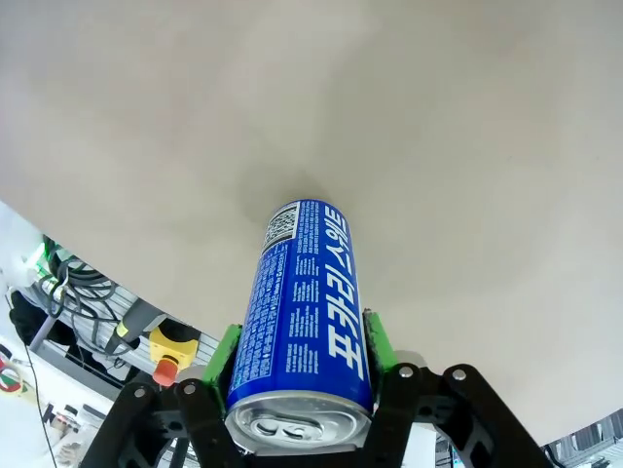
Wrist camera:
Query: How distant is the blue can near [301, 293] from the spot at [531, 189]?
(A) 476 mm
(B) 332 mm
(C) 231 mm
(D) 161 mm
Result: D
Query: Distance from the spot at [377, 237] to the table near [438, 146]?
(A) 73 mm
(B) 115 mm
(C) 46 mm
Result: A
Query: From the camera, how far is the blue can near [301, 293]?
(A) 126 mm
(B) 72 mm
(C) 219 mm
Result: A
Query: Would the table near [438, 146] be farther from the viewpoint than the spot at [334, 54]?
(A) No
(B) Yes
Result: B
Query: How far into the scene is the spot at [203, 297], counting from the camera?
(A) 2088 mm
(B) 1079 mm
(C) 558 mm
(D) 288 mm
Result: D
